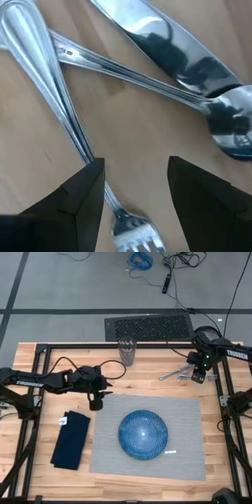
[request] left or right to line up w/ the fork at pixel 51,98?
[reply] Left, that's it.
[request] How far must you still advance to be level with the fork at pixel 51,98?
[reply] The fork at pixel 51,98 is 1.8 cm ahead.
